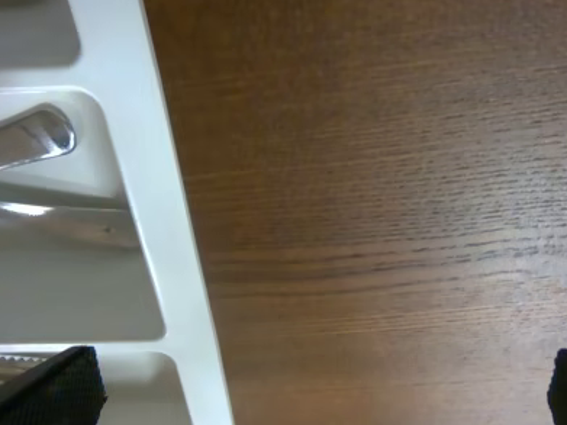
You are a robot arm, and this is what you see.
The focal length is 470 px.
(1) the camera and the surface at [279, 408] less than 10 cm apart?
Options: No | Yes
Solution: No
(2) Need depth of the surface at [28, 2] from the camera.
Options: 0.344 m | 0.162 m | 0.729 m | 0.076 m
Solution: 0.162 m
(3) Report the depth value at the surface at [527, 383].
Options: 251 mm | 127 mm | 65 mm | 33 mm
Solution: 251 mm
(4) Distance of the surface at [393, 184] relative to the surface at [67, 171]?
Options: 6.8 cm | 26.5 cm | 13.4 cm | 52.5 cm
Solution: 13.4 cm
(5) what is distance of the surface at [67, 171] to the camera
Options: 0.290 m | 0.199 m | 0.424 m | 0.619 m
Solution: 0.199 m
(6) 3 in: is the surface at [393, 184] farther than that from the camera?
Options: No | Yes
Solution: Yes
